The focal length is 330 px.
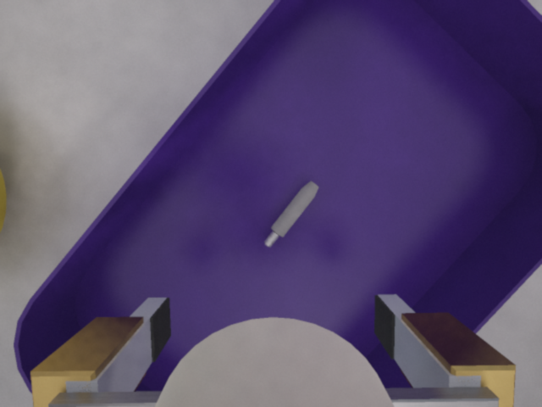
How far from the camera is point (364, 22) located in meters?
0.207

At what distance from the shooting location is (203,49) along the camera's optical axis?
0.684 feet

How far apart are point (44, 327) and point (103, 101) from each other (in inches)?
5.51

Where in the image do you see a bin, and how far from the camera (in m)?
(381, 159), 0.216 m

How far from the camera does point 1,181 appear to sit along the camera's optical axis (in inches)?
7.28

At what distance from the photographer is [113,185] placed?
8.51 inches

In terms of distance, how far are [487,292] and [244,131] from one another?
6.73 inches

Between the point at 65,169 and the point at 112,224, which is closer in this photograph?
the point at 112,224

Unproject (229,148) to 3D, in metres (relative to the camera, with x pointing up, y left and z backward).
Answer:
(0.035, 0.027, -0.213)

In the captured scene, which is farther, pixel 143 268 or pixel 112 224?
pixel 143 268

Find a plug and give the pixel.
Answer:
[292,213]

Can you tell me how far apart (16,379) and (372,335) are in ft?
0.816

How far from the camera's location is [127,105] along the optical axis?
0.692 ft

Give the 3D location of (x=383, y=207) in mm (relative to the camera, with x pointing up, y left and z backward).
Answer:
(-3, -75, -220)

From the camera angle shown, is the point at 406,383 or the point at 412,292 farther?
the point at 412,292

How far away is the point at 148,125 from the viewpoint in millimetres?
213

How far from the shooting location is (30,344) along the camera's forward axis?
0.178 meters

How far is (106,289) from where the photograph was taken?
221 millimetres

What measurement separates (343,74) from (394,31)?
0.134 feet
